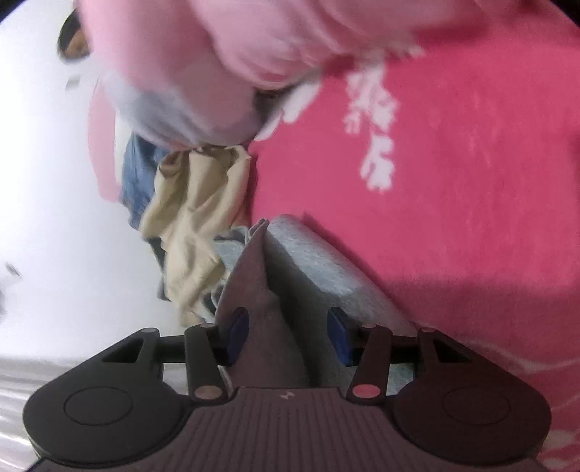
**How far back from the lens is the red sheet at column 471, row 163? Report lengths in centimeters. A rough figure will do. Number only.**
9

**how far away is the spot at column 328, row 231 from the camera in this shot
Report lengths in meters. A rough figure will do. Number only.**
0.19

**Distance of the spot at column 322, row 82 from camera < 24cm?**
Yep

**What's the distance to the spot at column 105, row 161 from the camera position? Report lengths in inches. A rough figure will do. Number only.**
43

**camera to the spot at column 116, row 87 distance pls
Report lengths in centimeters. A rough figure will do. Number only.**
17

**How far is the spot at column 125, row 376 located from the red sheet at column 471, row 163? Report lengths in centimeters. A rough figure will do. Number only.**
14

